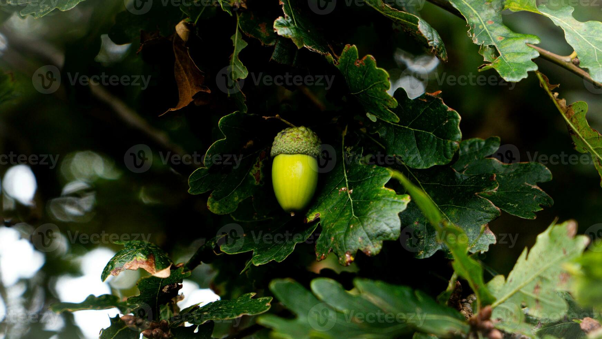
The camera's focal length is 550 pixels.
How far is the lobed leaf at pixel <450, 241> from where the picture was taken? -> 13.4 centimetres.
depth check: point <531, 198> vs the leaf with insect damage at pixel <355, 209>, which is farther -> Point <531, 198>.
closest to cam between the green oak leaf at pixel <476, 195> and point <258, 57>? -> The green oak leaf at pixel <476, 195>.
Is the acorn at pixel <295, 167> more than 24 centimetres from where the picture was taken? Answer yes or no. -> No.
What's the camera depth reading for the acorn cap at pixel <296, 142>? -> 19.2 centimetres.
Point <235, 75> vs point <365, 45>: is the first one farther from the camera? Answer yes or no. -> No.
